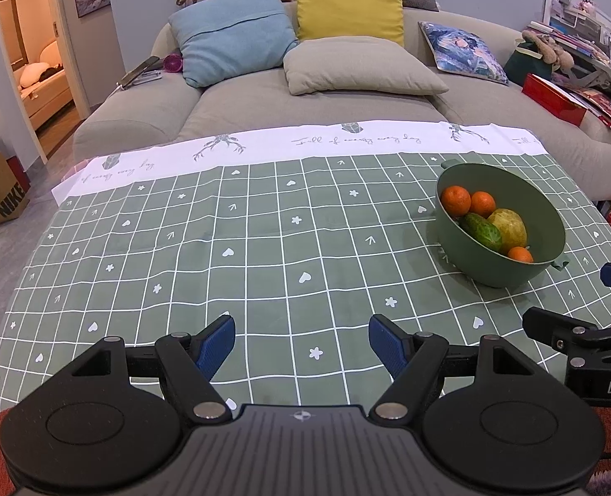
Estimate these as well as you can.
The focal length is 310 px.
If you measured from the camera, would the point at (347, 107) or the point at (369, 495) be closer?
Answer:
the point at (369, 495)
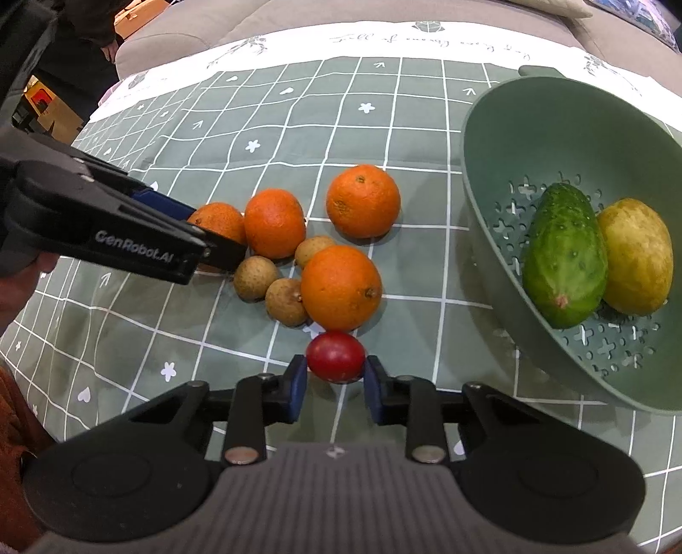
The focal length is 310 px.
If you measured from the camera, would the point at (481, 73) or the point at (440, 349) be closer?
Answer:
the point at (440, 349)
